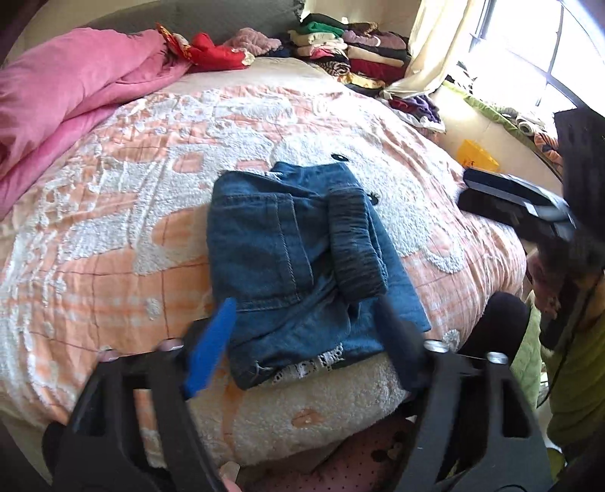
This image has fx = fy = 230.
Tell which is farther away: the dark elastic waistband at x=356, y=246 or the red garment at x=216, y=53. The red garment.
How far does the red garment at x=216, y=53 sit from the dark elastic waistband at x=356, y=246? Round it. Roughly 106 centimetres.
Which is nearer to the camera, would you say: the surface at x=295, y=357 or the surface at x=433, y=81? The surface at x=295, y=357.
distance camera the surface at x=123, y=174
Round it. Roughly 25 centimetres.
